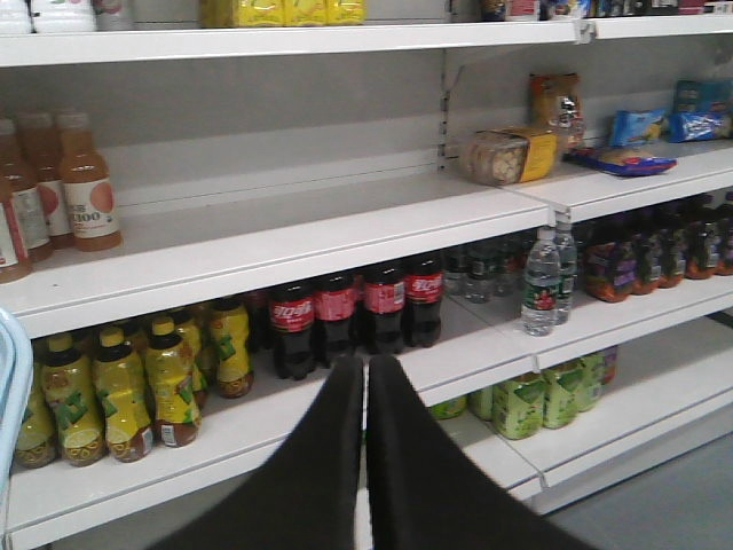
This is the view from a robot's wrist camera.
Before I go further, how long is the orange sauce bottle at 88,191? Approximately 0.20 m.
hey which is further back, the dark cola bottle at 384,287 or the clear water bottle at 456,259 Probably the clear water bottle.
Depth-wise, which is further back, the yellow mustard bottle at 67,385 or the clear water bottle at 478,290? That would be the clear water bottle.
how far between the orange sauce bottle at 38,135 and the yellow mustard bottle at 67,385 Looks like 0.35 m.
